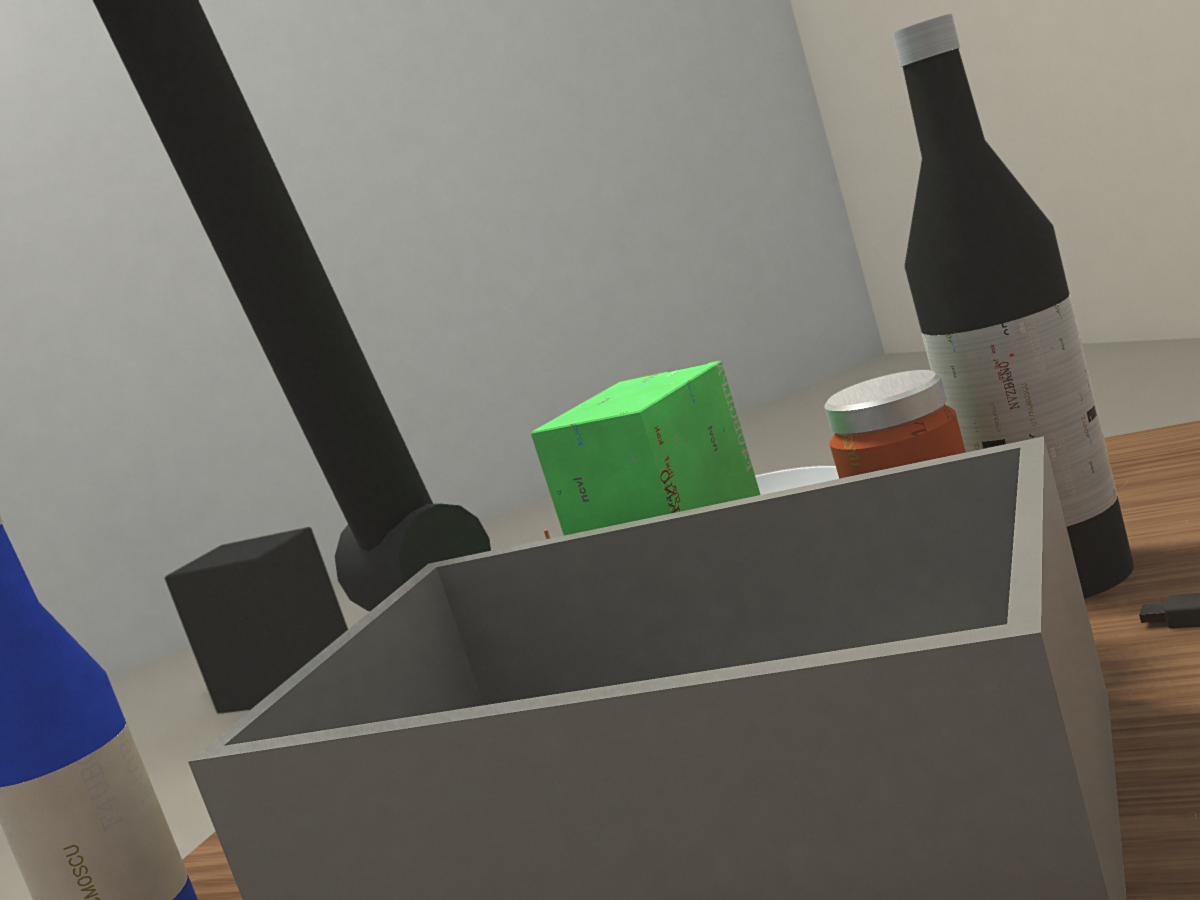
Q: Does the bottle at [1002, 305] appear deeper in the image than pixel [683, 120]? Format: JSON
A: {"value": false}
Q: what is distance of the plug at [1174, 611] to the camera
Use centimeters. Format: JSON
A: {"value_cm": 59.8}
Q: Can you tell me whether pixel [30, 870] or pixel [992, 189] is closer to the camera? Format: JSON
A: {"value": "pixel [30, 870]"}
Q: Is it more than 180 cm from the camera to pixel [239, 63]? Format: JSON
A: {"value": true}
Q: Which object lies further away from the lens, pixel [651, 567] or pixel [339, 332]? Format: JSON
A: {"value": "pixel [339, 332]"}
